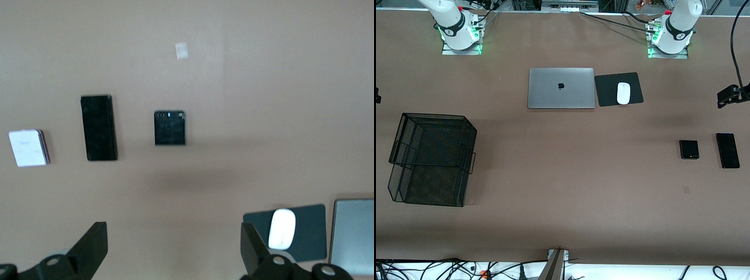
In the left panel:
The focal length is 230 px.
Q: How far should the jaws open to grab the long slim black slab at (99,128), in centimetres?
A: 7.6 centimetres
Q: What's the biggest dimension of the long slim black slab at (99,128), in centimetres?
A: 15.7 centimetres
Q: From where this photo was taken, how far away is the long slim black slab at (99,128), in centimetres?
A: 53.8 centimetres
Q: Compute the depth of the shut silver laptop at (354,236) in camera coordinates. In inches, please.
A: 22.2 inches
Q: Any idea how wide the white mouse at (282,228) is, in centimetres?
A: 6.2 centimetres
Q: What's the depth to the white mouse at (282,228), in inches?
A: 22.2 inches
